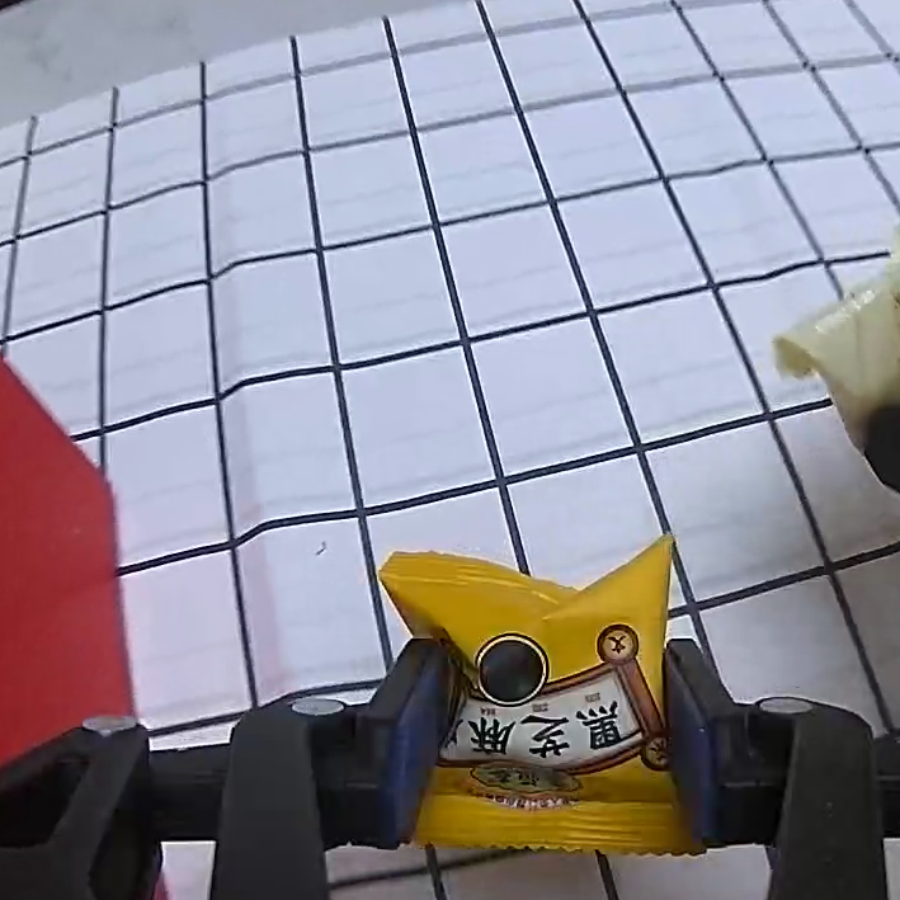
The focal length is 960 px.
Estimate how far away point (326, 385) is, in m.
0.27
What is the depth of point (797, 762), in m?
0.09
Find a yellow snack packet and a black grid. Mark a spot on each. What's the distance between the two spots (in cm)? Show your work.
Yellow snack packet: at (556, 755), depth ~ 14.2 cm
Black grid: at (465, 274), depth ~ 28.8 cm
Difference across the image ~ 10.2 cm
Depth difference = 28.8 - 14.2 = 14.6 cm
Straight-line distance = sqrt(difference across the image**2 + depth difference**2) = sqrt(10.2**2 + 14.6**2) = 17.8 cm
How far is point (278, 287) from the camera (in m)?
0.29
